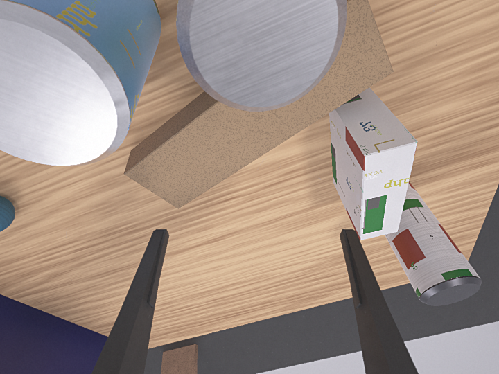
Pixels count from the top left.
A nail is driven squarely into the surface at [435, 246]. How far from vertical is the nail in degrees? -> 90
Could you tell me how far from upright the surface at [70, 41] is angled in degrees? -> 45
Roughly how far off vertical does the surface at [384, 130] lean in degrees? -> 0
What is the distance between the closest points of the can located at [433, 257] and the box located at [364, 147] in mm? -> 22
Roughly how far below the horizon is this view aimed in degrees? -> 45
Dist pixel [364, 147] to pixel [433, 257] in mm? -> 138
